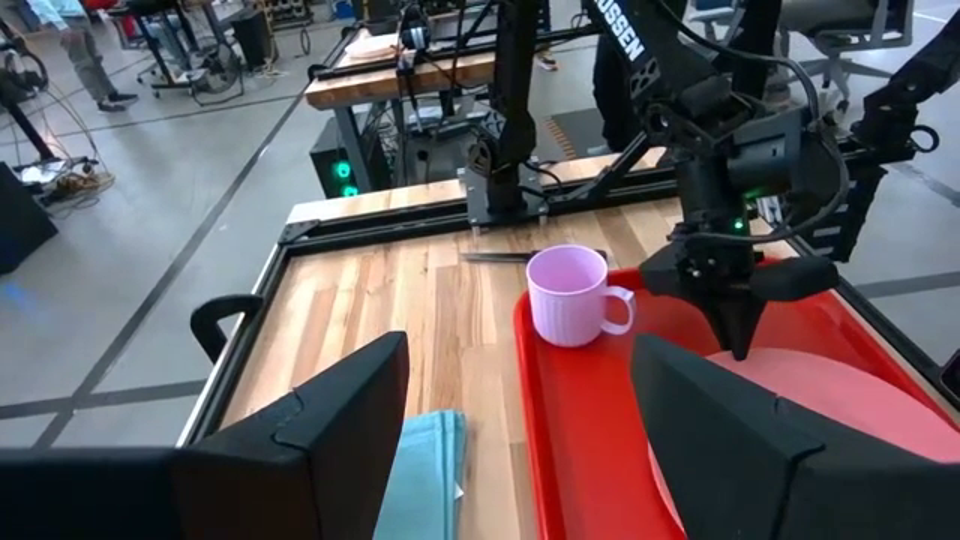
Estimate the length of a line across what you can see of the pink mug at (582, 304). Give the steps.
Actual size: about 11.5 cm
Endpoints: (567, 244), (591, 340)
Apparent size = sqrt((591 - 567)^2 + (340 - 244)^2) = 99 px
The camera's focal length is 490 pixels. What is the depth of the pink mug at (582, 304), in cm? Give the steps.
Depth = focal length * actual size / apparent size = 490 * 11.5 / 99 = 56.9 cm
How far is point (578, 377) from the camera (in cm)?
52.9
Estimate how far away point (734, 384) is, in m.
0.079
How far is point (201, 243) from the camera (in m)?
2.687
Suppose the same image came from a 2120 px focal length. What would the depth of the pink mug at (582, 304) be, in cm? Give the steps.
Depth = focal length * actual size / apparent size = 2120 * 11.5 / 99 = 246.3 cm
